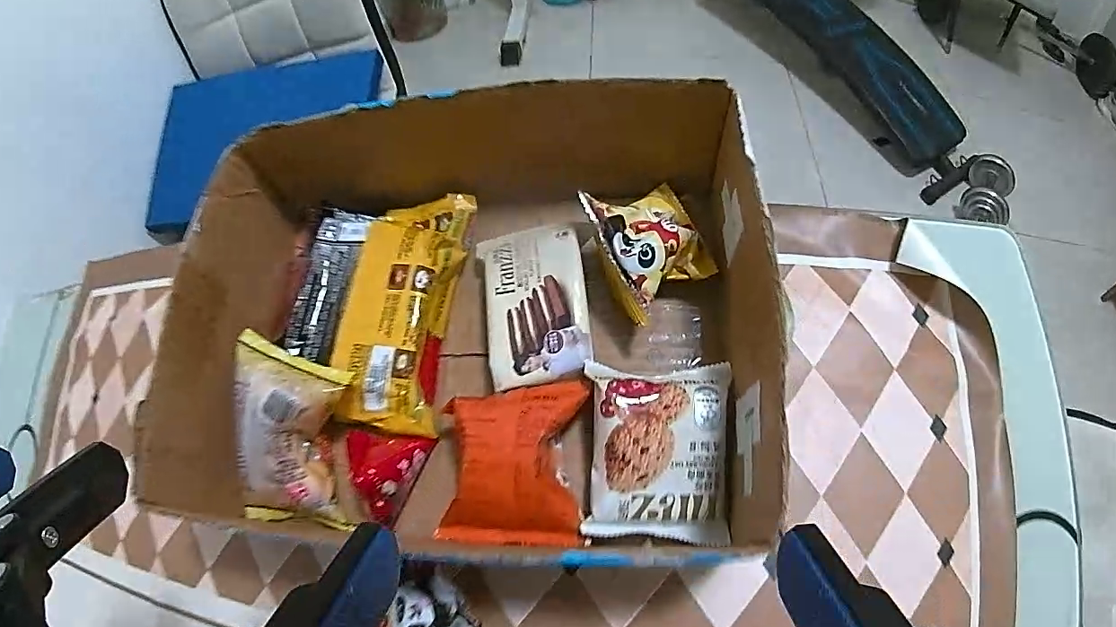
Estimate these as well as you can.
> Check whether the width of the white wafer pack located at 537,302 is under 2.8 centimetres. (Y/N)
N
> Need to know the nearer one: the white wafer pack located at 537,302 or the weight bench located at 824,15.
white wafer pack
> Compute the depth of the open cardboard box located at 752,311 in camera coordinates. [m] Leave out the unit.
0.269
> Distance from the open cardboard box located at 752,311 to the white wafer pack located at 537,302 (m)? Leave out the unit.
0.127
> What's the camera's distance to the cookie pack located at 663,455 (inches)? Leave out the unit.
11.3
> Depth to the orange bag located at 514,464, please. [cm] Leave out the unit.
28.5
